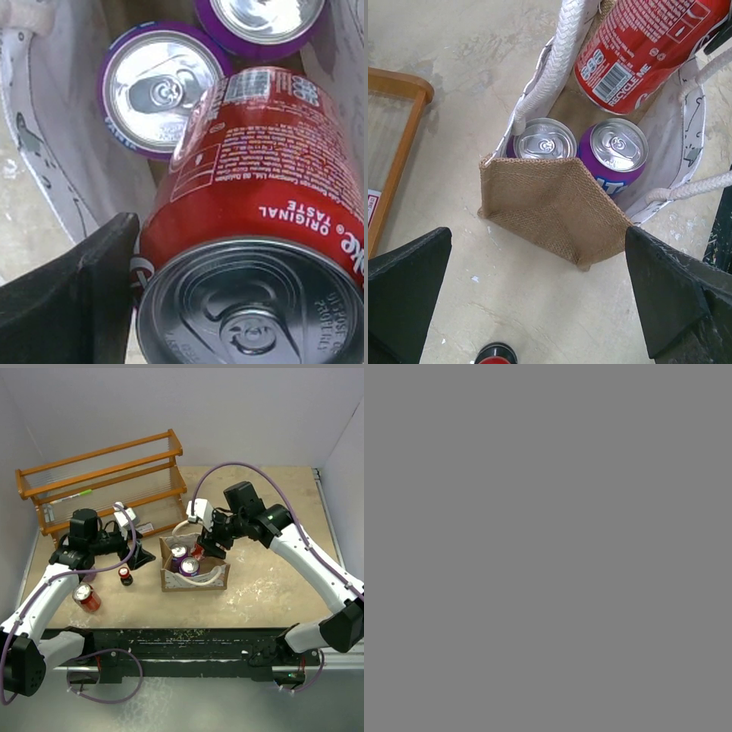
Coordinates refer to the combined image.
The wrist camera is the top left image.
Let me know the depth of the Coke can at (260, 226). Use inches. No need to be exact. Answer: Around 4 in.
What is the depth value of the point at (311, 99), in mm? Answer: The depth is 173 mm.
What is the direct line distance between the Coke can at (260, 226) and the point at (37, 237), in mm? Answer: They're about 277 mm apart.
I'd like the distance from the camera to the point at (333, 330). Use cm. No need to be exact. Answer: It's roughly 12 cm from the lens.
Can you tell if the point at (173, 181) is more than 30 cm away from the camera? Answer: No
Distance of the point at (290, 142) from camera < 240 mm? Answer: Yes
